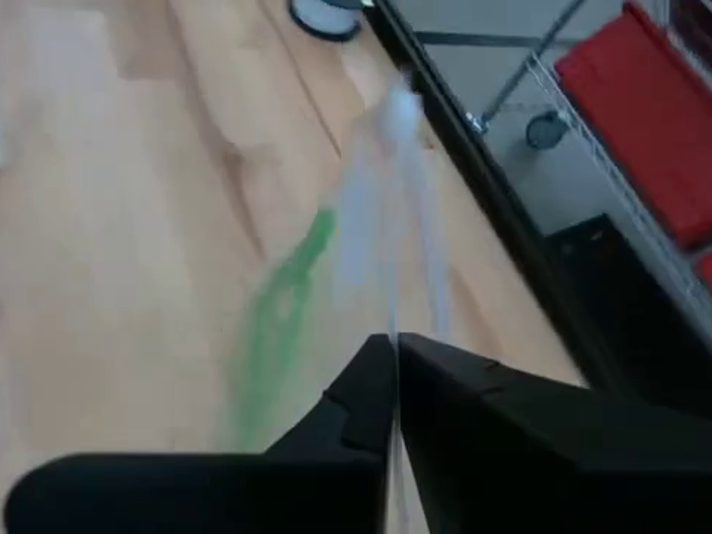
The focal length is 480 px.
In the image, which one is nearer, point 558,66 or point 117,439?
point 117,439

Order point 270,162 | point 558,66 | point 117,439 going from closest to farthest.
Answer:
point 117,439, point 270,162, point 558,66

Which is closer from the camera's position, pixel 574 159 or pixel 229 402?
pixel 229 402

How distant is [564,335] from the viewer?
0.34 meters

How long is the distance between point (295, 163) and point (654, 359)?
51.6cm

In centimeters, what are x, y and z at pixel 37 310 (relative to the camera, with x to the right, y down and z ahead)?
(-15.3, 2.1, 22.5)

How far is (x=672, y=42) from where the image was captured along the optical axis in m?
1.09

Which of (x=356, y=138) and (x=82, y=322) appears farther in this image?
(x=356, y=138)

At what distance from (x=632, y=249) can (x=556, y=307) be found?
1.381ft

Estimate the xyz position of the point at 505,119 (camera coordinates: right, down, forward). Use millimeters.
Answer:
(520, -515, 1690)

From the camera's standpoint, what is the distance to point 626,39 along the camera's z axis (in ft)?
3.68

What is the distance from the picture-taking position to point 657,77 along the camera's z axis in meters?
1.08

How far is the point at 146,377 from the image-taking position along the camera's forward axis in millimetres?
229

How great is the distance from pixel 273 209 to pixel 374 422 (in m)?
0.26

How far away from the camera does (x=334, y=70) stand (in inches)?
15.51

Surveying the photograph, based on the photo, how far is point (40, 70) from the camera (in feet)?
0.95

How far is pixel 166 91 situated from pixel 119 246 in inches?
4.90

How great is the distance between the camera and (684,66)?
104.8 cm

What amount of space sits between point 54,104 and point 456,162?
28.3 centimetres

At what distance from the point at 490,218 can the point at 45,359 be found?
302 millimetres

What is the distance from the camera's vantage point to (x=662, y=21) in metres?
1.14

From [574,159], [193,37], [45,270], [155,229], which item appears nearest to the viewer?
[45,270]

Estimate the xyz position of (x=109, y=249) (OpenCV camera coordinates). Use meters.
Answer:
(-0.132, -0.009, 0.253)
